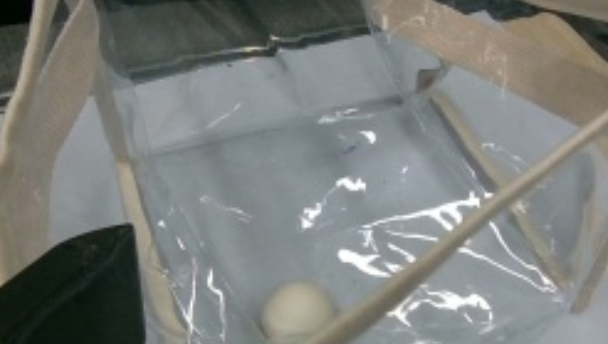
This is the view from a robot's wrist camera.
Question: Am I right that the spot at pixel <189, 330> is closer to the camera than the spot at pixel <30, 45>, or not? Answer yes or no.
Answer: No.

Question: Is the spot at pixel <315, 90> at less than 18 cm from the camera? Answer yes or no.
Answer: No.

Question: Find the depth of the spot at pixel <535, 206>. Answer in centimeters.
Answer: 37.0

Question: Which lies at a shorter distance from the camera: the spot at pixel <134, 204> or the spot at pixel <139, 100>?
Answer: spot at pixel <134, 204>

